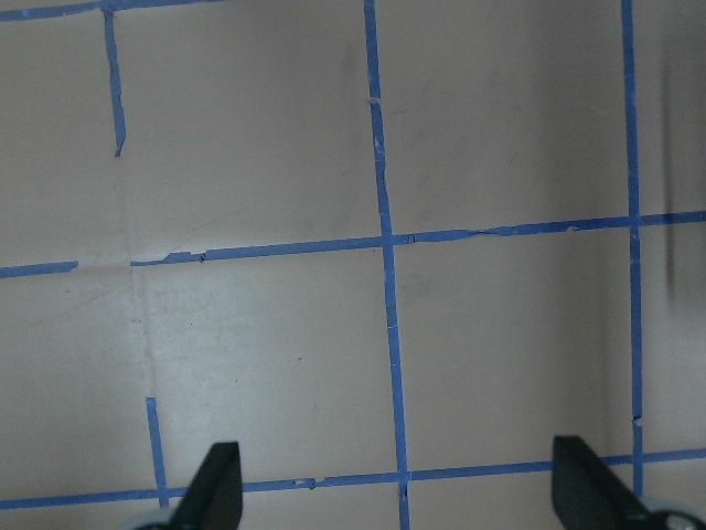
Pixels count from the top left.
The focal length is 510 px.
Query: Find the distance between the surface at (74, 466) and the camera.
Options: 52 cm | 20 cm | 33 cm
Result: 52 cm
Query: Has the surface at (42, 510) got more than 100 cm of space between it and the camera?
Options: Yes | No
Result: No
Query: In this picture, how far from the camera is the surface at (63, 191)?
Options: 28 cm | 49 cm | 84 cm
Result: 49 cm
